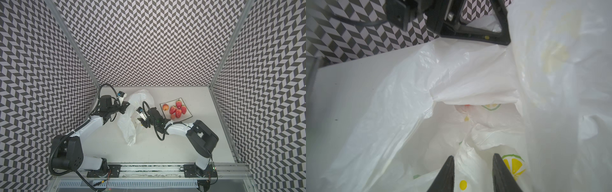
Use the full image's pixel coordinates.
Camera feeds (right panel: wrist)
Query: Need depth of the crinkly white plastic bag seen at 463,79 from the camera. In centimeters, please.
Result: 11.7 centimeters
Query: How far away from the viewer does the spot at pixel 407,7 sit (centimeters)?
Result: 8.7 centimeters
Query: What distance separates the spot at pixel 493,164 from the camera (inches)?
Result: 3.3 inches
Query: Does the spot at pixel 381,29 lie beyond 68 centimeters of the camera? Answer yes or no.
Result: No
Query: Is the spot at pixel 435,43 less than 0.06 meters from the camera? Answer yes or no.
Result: No
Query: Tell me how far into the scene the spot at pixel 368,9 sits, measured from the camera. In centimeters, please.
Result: 33.3 centimeters
